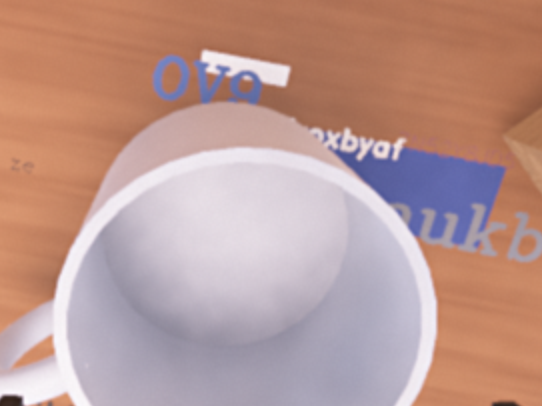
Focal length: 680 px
Work out how far the spot at pixel (479, 27) is from the camera's viewpoint.
8.8 in
farther from camera: the spot at pixel (289, 297) than the spot at pixel (405, 321)?
Yep
Give the depth of the mug at (231, 309) relative to the camera.
9.3 in
Say the depth of the spot at pixel (221, 355).
9.2 in
What's the depth of the spot at pixel (33, 339) in this frame?
8.0 in
